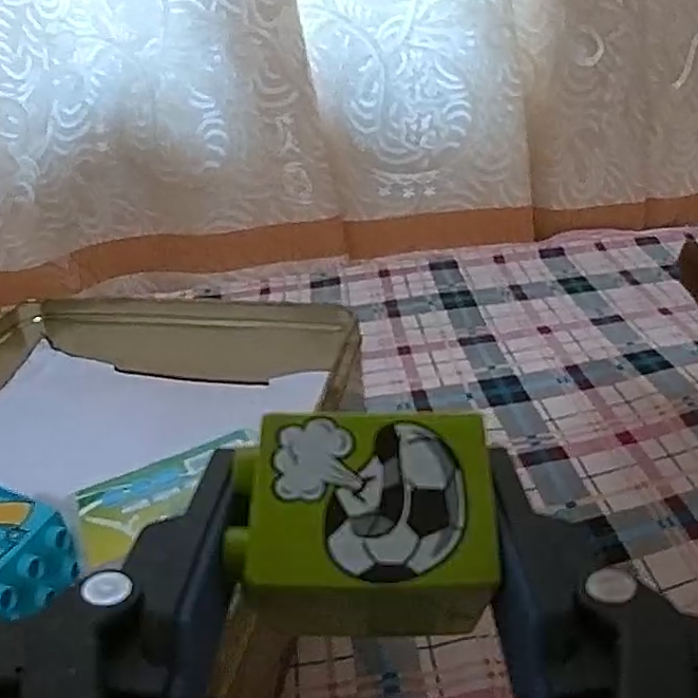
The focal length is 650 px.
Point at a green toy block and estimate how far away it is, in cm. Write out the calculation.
Position in the image: (374, 535)
Opposite edges: (248, 524), (495, 524)
Span in the image = 495 - 248 = 247 px
Real span ≈ 3.7 cm
Distance = focal length × real span / span in the image = 650 × 3.7 / 247 = 9.7 cm
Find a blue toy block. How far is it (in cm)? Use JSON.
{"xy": [4, 554], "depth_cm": 17.7}
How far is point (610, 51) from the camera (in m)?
0.433
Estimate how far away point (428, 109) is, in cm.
43.7
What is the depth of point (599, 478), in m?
0.245
